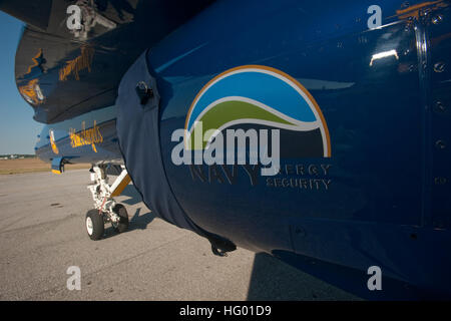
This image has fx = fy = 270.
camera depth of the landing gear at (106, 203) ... 4.922 m
